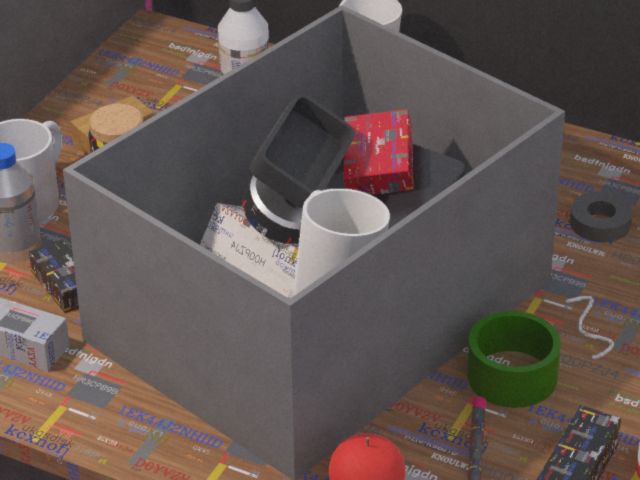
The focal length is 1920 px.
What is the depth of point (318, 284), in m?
1.712
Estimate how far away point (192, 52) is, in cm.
240.9
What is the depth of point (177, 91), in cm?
234.2
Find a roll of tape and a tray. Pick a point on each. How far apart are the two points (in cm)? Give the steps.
Roll of tape: at (510, 378), depth ≈ 187.9 cm
Tray: at (302, 150), depth ≈ 194.3 cm
Gap in the image plane ≈ 30.4 cm
Depth gap = 194.3 - 187.9 = 6.4 cm
Distance = √(gap in the image plane² + depth gap²) = √(30.4² + 6.4²) = 31.1 cm
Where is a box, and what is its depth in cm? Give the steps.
Pixel: (380, 153)
Edges: (346, 152), (412, 152)
Size in pixels = 412 - 346 = 66 px
Real size ≈ 6.9 cm
Depth = focal length · real size / size in pixels = 1920 · 6.9 / 66 = 200.7 cm
